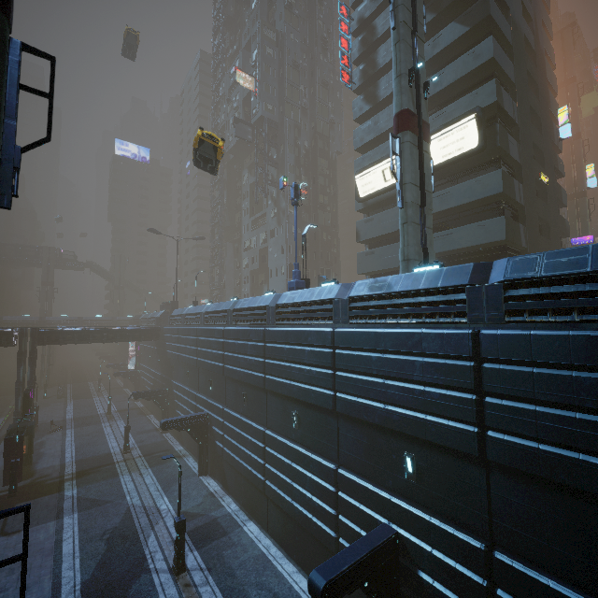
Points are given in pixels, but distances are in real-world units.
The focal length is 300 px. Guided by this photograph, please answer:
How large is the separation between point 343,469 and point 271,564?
24.3 ft

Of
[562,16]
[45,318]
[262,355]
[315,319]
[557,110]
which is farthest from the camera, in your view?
[562,16]

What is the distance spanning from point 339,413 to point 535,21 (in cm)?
3794

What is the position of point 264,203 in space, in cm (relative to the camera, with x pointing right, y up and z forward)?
(-572, 1608, 5019)

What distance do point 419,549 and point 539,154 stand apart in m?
30.5

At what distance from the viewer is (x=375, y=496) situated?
11.3m

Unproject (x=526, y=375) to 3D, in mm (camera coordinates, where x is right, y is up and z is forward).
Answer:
(5862, -1962, 7703)

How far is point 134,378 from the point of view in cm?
4772

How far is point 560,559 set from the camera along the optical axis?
7.21 metres

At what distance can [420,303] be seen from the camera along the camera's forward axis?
35.6 ft

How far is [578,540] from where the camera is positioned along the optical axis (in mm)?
6961

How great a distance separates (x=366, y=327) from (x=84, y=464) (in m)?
29.0

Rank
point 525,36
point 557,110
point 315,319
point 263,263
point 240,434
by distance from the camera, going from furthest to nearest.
point 263,263 → point 557,110 → point 525,36 → point 240,434 → point 315,319

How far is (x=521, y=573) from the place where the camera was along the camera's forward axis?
762cm

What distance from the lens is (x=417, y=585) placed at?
9812 mm

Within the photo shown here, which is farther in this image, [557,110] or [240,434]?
[557,110]

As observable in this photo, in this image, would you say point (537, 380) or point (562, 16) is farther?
point (562, 16)

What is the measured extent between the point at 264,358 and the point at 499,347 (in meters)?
12.9

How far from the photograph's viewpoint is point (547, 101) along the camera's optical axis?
1064 inches

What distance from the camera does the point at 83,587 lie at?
14000 millimetres

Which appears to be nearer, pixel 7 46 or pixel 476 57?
pixel 7 46

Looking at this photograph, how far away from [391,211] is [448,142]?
6.12 meters

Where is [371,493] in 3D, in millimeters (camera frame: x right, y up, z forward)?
(2762, -7432, 11406)
